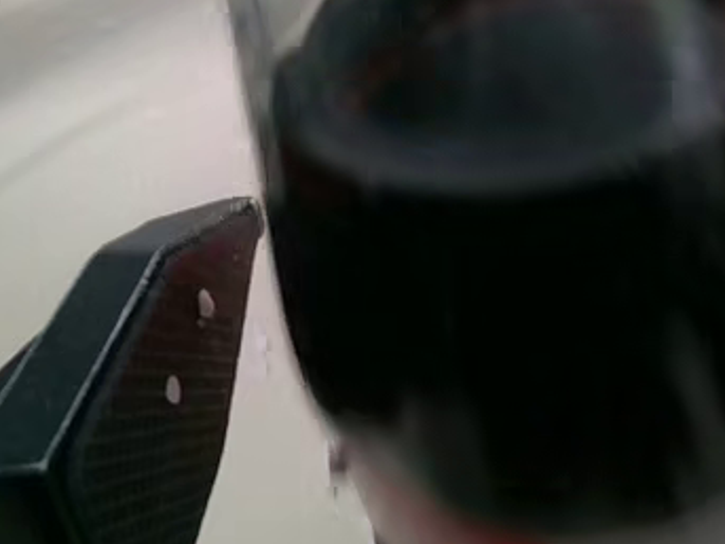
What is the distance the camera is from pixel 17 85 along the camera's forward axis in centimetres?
32.3

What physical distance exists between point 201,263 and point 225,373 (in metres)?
0.013

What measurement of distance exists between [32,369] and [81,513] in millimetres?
12

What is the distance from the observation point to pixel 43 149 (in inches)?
11.42

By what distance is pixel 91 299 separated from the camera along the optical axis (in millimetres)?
74

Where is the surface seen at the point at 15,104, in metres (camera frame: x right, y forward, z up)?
(-0.129, 0.315, 0.063)

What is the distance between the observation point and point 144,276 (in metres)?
0.075

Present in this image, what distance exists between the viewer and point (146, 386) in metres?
0.071

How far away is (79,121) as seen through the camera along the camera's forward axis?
29.3 cm

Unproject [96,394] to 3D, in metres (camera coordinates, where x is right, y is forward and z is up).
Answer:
(-0.020, 0.065, -0.009)

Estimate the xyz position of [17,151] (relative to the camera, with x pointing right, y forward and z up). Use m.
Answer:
(-0.119, 0.294, 0.042)

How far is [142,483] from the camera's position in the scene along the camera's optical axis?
0.070 metres

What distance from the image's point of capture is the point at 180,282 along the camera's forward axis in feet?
0.257

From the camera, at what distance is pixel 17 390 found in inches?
2.59
